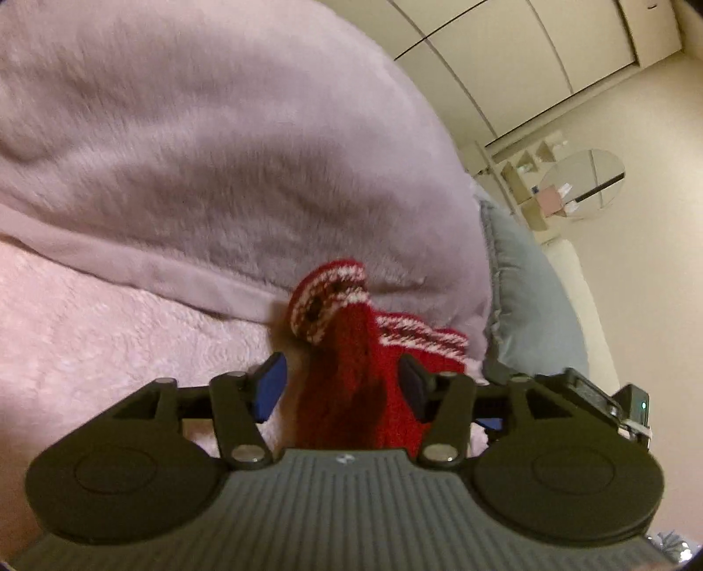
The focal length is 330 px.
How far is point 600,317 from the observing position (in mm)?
1079

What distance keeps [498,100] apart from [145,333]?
1.922 m

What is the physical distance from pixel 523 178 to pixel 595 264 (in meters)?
0.547

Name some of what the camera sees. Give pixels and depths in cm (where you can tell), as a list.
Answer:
- round mirror (579, 185)
- grey-green pillow (526, 298): 39.9 cm
- pink bed cover (110, 341): 9.8 cm
- lilac fleece blanket (197, 154): 11.1 cm
- red knitted garment (351, 351): 15.5 cm

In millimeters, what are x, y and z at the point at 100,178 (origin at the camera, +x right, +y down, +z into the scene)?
(-92, -42, 91)

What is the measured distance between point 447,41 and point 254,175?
170.6 cm

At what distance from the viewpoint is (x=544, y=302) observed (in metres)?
0.413

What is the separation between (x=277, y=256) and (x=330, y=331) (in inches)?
1.82

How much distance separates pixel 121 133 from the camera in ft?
0.286

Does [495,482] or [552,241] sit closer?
[495,482]

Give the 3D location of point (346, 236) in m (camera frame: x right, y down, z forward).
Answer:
(0.000, -0.030, 0.177)

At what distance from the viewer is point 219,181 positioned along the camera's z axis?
124mm

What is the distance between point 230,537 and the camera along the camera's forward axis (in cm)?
3.9

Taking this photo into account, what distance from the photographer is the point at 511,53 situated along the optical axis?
3.925 ft

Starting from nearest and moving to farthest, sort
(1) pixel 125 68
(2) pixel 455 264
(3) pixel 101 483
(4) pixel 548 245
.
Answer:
(3) pixel 101 483 → (1) pixel 125 68 → (2) pixel 455 264 → (4) pixel 548 245

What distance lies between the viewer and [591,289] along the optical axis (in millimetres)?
1135

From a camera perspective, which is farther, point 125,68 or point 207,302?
point 207,302

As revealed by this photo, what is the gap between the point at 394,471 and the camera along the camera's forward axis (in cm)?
5.7
